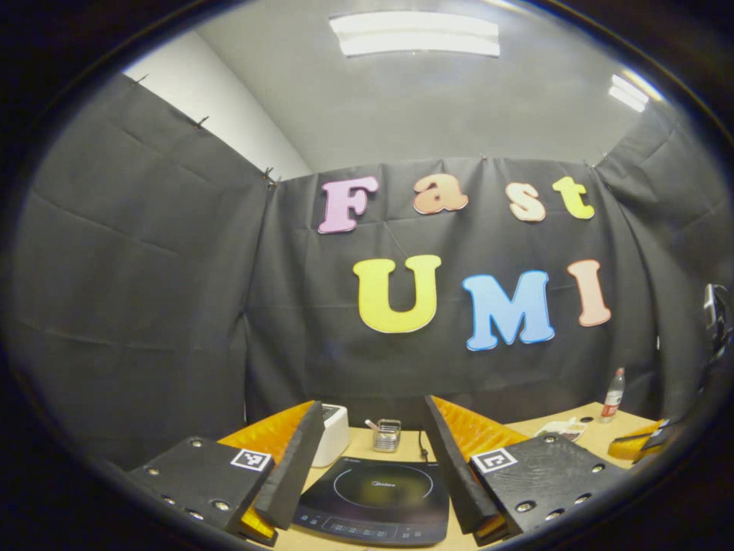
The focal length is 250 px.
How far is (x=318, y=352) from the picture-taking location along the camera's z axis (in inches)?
37.17

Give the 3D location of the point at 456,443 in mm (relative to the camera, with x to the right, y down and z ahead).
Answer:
(41, 89, 83)

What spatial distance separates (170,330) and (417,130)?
2.873m

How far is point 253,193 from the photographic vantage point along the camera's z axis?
4.159 ft

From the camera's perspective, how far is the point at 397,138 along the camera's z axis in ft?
7.783

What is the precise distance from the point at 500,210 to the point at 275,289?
1125mm

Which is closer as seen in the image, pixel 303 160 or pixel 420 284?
pixel 420 284

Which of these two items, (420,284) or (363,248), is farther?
(363,248)

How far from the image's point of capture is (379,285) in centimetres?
98.0

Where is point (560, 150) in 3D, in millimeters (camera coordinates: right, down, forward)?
(2255, -1706, 1821)

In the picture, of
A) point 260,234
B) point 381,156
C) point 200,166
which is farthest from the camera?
point 381,156

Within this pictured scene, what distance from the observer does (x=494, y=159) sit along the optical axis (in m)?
1.130

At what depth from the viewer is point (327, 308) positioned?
3.274ft

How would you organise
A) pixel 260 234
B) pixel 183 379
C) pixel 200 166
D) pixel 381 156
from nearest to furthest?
pixel 183 379 < pixel 200 166 < pixel 260 234 < pixel 381 156

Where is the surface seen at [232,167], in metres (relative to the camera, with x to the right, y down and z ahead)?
(-0.766, -0.699, 1.114)

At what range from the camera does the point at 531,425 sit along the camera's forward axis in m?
0.574

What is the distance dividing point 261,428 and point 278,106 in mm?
3038

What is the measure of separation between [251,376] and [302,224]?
2.905 feet

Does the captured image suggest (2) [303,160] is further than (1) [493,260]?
Yes

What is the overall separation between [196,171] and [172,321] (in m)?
0.776

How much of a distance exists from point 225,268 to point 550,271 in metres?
1.433

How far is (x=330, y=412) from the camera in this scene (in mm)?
633

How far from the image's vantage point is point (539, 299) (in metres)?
0.804
